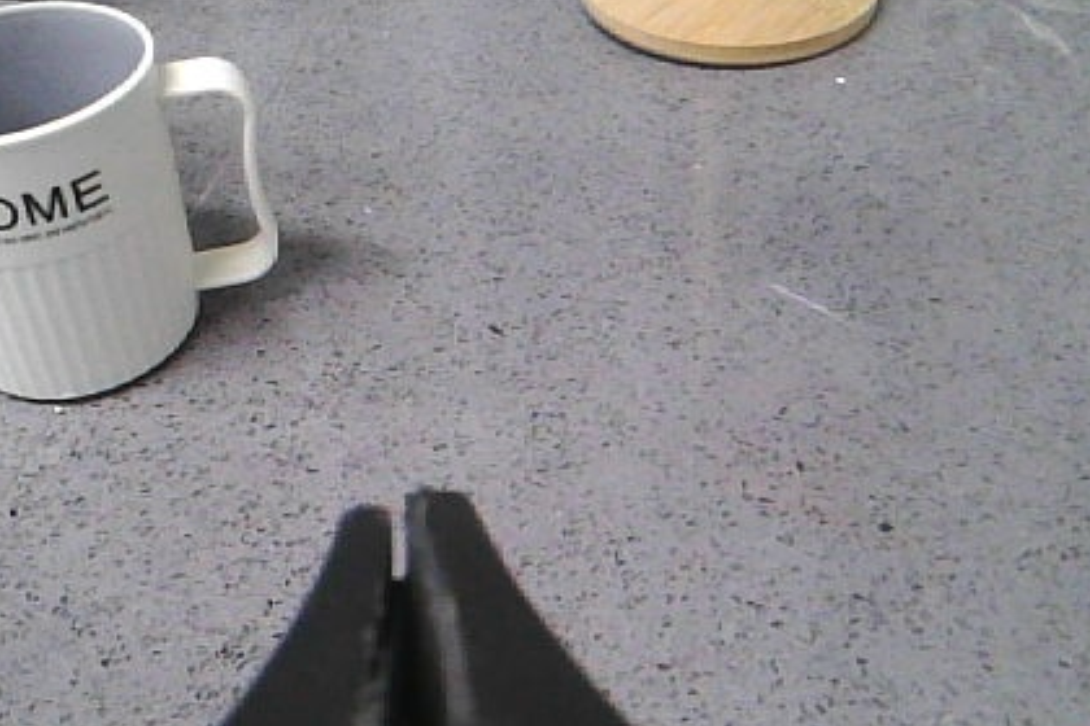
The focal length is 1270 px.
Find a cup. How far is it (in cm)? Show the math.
Pixel: (32, 283)
Edges: (9, 6), (167, 356)
Apparent size = sqrt((167 - 9)^2 + (356 - 6)^2) = 384 px
Actual size: about 11.6 cm
Depth = focal length * actual size / apparent size = 1270 * 11.6 / 384 = 38.4 cm
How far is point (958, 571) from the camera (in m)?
0.31
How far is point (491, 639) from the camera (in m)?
0.09
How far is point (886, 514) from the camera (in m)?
0.33
